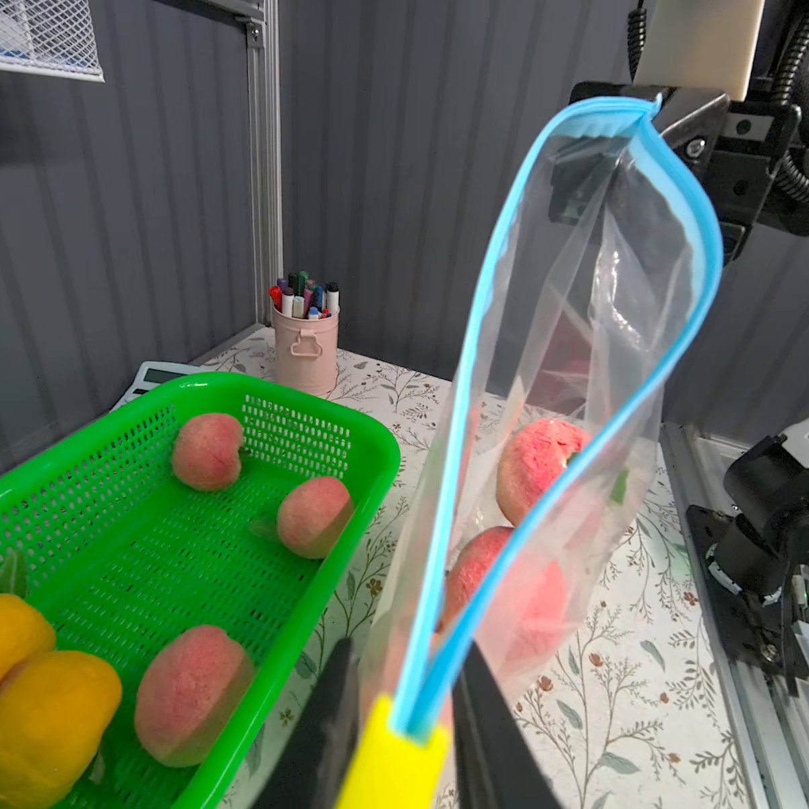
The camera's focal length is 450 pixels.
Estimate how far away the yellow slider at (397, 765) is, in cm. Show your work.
True span ≈ 1.3 cm
Endpoints: (356, 750), (439, 781)
Span in the image = √((439 - 356)² + (781 - 750)²) = 89 px
Depth = focal length · true span / span in the image = 450 · 1.3 / 89 = 6.6 cm
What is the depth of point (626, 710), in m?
0.370
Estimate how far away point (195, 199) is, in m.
0.660
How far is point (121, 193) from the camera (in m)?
0.544
